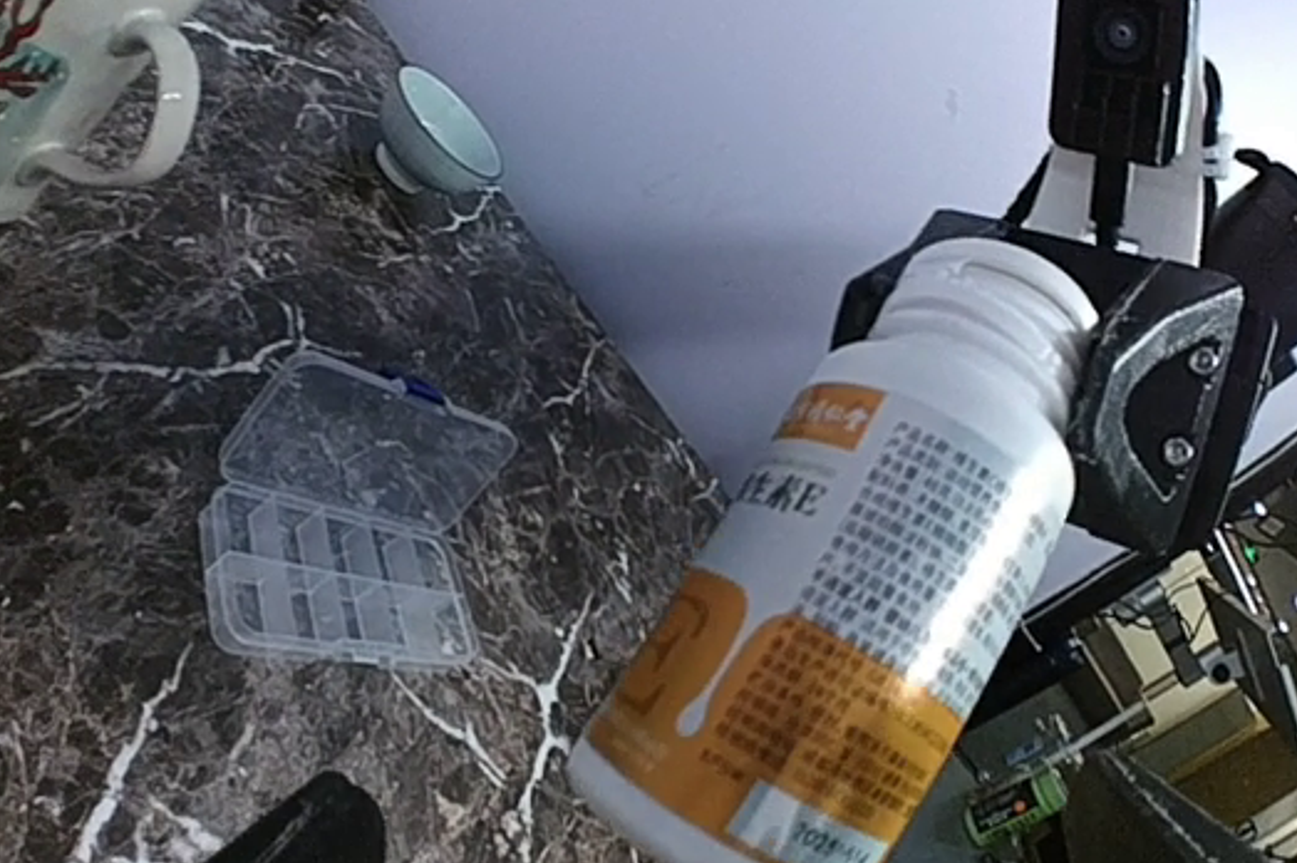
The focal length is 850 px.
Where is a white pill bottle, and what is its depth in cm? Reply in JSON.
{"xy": [770, 742], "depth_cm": 10.1}
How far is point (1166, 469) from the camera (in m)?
0.170
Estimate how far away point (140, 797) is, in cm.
19.7
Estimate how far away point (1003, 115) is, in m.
0.761
